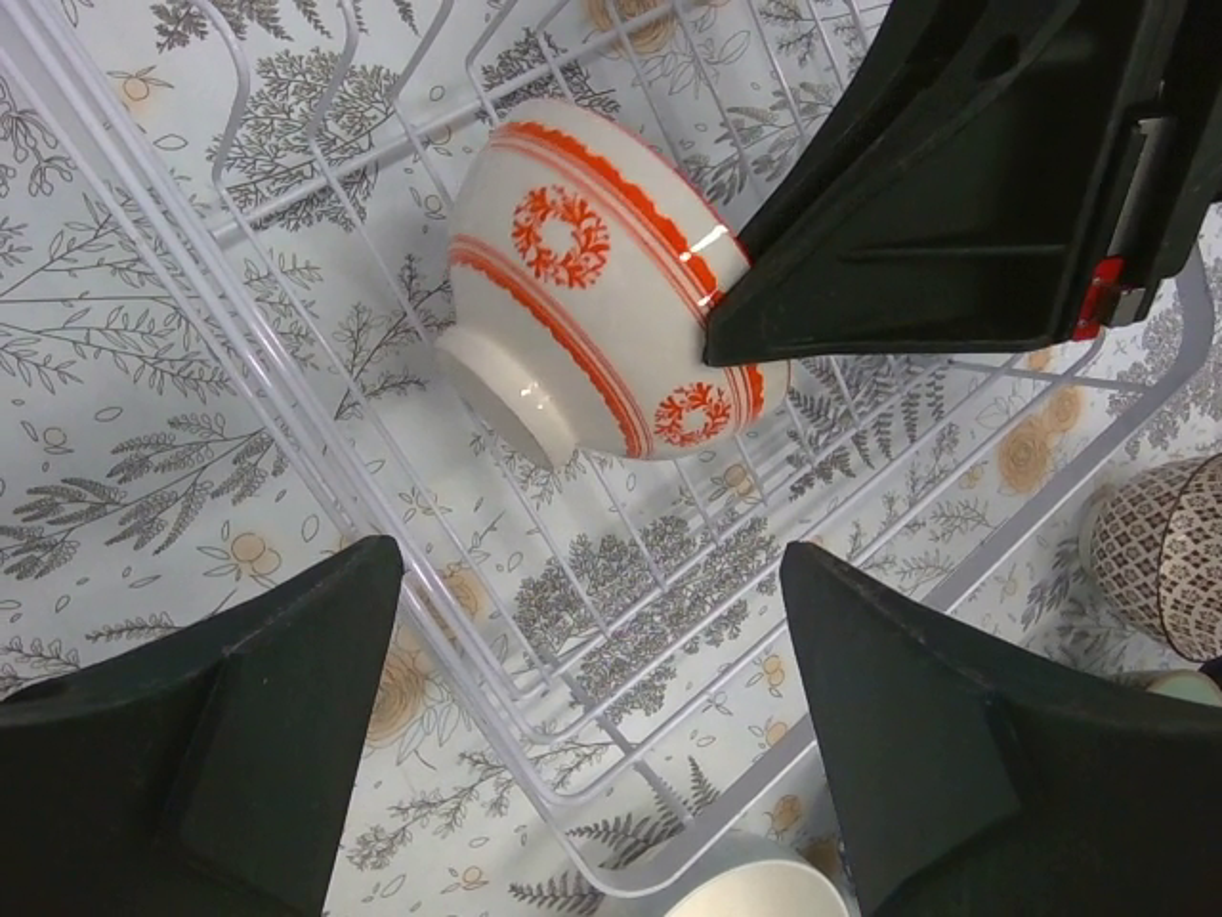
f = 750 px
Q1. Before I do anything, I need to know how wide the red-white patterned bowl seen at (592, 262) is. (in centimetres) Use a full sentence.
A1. The span of the red-white patterned bowl seen at (592, 262) from edge to edge is 9.2 centimetres.

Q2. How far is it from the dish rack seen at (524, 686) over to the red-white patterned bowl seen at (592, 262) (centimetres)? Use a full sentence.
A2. The 3D distance between the dish rack seen at (524, 686) and the red-white patterned bowl seen at (592, 262) comes to 19.8 centimetres.

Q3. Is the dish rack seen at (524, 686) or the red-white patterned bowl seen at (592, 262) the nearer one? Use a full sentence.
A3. When the dish rack seen at (524, 686) and the red-white patterned bowl seen at (592, 262) are compared by distance to the camera, the closer is the red-white patterned bowl.

